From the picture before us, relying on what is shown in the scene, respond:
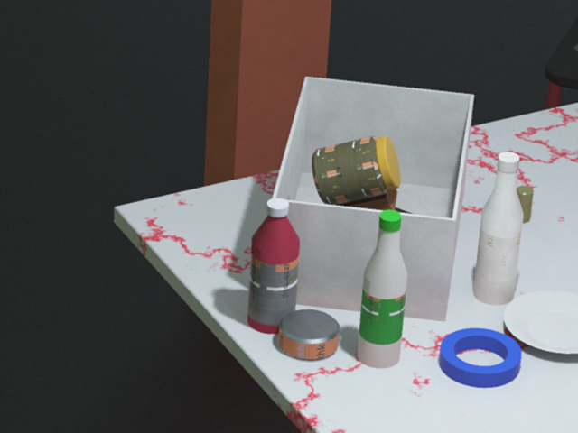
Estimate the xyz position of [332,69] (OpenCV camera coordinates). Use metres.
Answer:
(0.109, -0.365, 6.345)

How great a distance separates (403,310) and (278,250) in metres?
0.192

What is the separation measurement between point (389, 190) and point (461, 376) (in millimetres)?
331

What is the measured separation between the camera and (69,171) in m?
5.847

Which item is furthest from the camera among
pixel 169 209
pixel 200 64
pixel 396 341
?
pixel 200 64

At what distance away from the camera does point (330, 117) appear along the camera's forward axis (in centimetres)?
394.3

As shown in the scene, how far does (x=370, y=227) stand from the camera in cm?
359.5

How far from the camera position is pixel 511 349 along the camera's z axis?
11.690ft

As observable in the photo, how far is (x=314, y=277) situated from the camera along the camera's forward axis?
365.0 centimetres

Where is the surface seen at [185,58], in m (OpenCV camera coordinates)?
(-0.258, -0.395, 6.358)

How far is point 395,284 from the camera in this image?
3.480 metres

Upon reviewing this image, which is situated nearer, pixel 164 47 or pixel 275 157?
pixel 275 157

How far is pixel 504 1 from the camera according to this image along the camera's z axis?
672.9 cm

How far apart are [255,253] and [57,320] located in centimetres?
182.2

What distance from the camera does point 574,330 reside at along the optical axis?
3.649 metres

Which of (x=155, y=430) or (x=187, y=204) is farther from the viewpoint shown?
(x=155, y=430)

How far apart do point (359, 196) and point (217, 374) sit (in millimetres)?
1573
